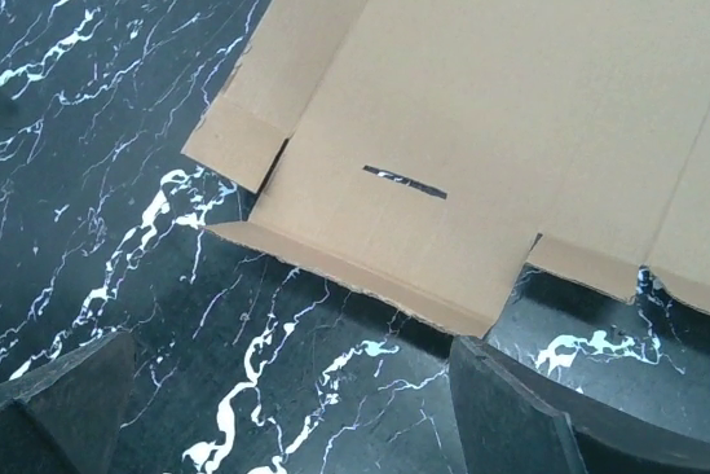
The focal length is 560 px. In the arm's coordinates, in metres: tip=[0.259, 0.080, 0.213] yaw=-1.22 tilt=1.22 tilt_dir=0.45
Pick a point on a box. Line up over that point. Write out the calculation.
Box: pixel (583, 119)
Spot straight below the gripper: (386, 417)
Gap right in the image ~ 0.135 m
Gap up in the image ~ 0.177 m
Image right, in the arm's axes = (cos(yaw), sin(yaw)) = (cos(-1.22), sin(-1.22)) = (0.344, -0.939)
Image up, in the arm's axes = (-sin(yaw), cos(yaw)) = (0.939, 0.344)
Move = gap right * image right + gap up * image up = 0.135 * (0.344, -0.939) + 0.177 * (0.939, 0.344) = (0.213, -0.066) m
Goal = tip + move = (0.259, 0.080) + (0.213, -0.066) = (0.472, 0.014) m
Distance to move = sqrt(0.213**2 + (-0.066)**2) = 0.223 m
Already lined up (within 0.02 m)? 0.223 >= 0.02, so no
